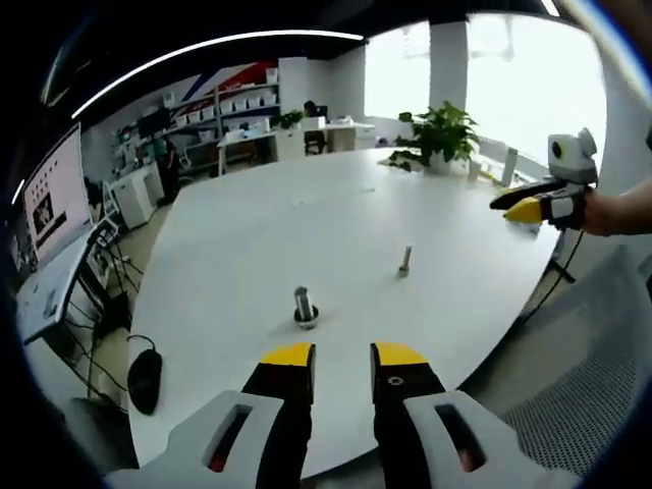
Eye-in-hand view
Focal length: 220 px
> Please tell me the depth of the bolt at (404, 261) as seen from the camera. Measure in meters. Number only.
0.386
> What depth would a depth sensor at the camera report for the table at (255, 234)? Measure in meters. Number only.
0.501
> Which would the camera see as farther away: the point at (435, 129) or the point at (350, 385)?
point at (435, 129)
